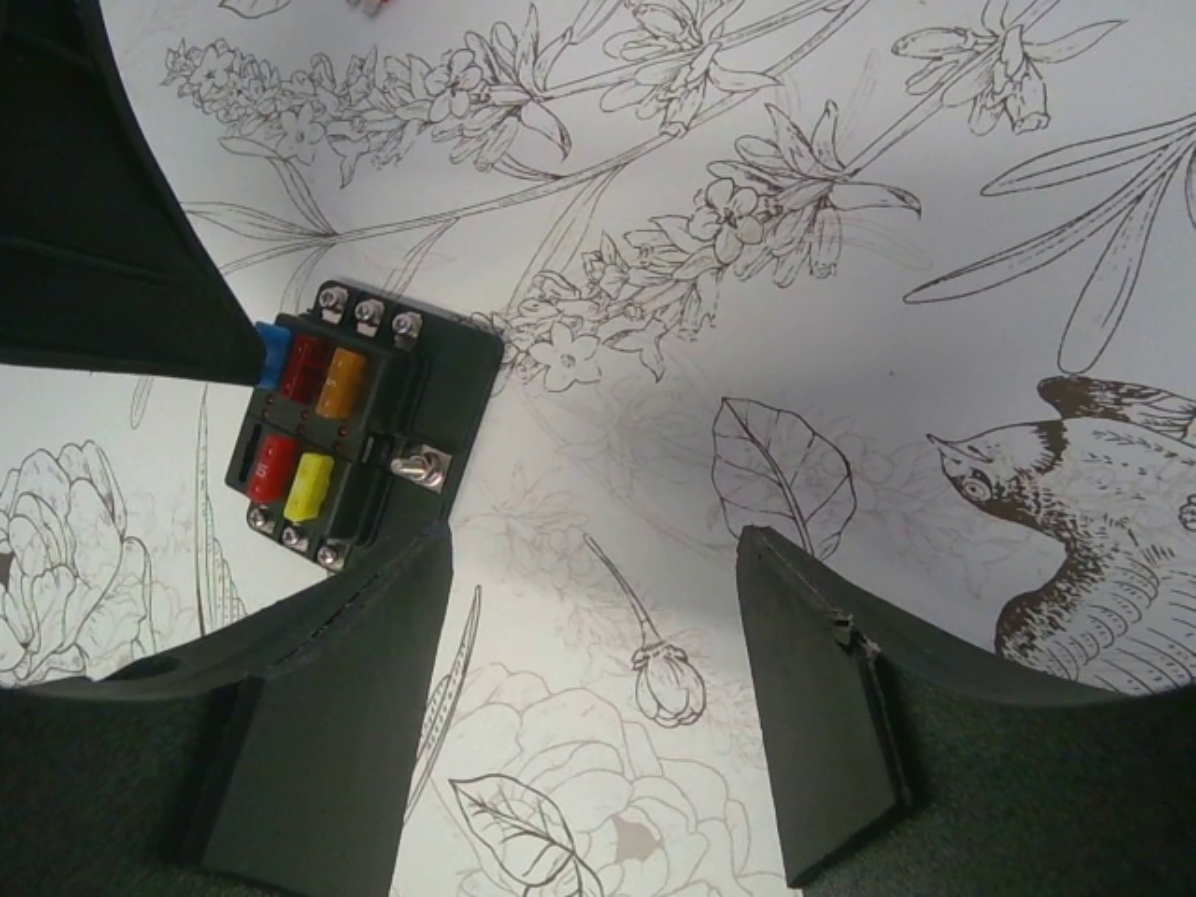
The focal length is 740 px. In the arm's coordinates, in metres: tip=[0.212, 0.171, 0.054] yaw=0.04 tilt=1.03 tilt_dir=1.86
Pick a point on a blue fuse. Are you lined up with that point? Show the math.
Blue fuse: at (275, 337)
Going straight down, the gripper lands at: (652, 539)
Gap right in the image ≈ -0.103 m
Gap up in the image ≈ 0.057 m
Image right, in the arm's axes = (cos(yaw), sin(yaw)) = (cos(0.04), sin(0.04)) = (0.999, 0.040)
Image up, in the arm's axes = (-sin(yaw), cos(yaw)) = (-0.040, 0.999)
Move = gap right × image right + gap up × image up = -0.103 × (0.999, 0.040) + 0.057 × (-0.040, 0.999) = (-0.105, 0.053) m
Target = tip + move = (0.212, 0.171) + (-0.105, 0.053) = (0.107, 0.224) m
Length of the move = √((-0.105)² + 0.053²) = 0.118 m
Lined up (within 0.02 m)? 0.118 ≥ 0.02, so no
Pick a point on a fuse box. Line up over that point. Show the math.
Fuse box: at (367, 402)
Going straight down, the gripper lands at: (652, 539)
Gap right in the image ≈ -0.075 m
Gap up in the image ≈ 0.037 m
Image right, in the arm's axes = (cos(yaw), sin(yaw)) = (cos(0.04), sin(0.04)) = (0.999, 0.040)
Image up, in the arm's axes = (-sin(yaw), cos(yaw)) = (-0.040, 0.999)
Move = gap right × image right + gap up × image up = -0.075 × (0.999, 0.040) + 0.037 × (-0.040, 0.999) = (-0.076, 0.034) m
Target = tip + move = (0.212, 0.171) + (-0.076, 0.034) = (0.136, 0.205) m
Length of the move = √((-0.076)² + 0.034²) = 0.083 m
Lined up before the move (within 0.02 m)? 0.083 ≥ 0.02, so no
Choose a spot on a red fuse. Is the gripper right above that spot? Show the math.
Red fuse: at (281, 449)
Going straight down, the gripper lands at: (652, 539)
Gap right in the image ≈ -0.104 m
Gap up in the image ≈ 0.025 m
Image right, in the arm's axes = (cos(yaw), sin(yaw)) = (cos(0.04), sin(0.04)) = (0.999, 0.040)
Image up, in the arm's axes = (-sin(yaw), cos(yaw)) = (-0.040, 0.999)
Move = gap right × image right + gap up × image up = -0.104 × (0.999, 0.040) + 0.025 × (-0.040, 0.999) = (-0.105, 0.021) m
Target = tip + move = (0.212, 0.171) + (-0.105, 0.021) = (0.107, 0.192) m
Length of the move = √((-0.105)² + 0.021²) = 0.107 m
Lined up (within 0.02 m)? 0.107 ≥ 0.02, so no
